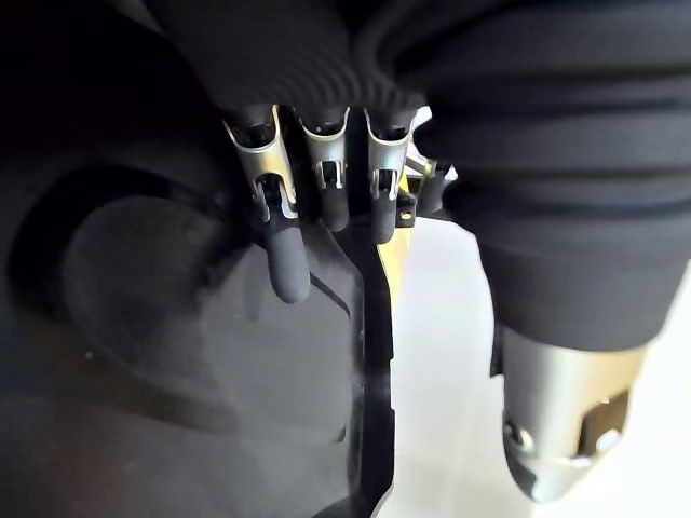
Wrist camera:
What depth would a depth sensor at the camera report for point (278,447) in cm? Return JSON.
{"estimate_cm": 14.9}
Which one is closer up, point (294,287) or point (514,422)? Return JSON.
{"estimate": "point (514,422)"}
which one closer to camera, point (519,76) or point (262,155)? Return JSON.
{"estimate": "point (519,76)"}
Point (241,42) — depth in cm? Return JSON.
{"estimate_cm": 6.4}
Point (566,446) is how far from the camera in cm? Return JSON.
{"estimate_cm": 7.9}
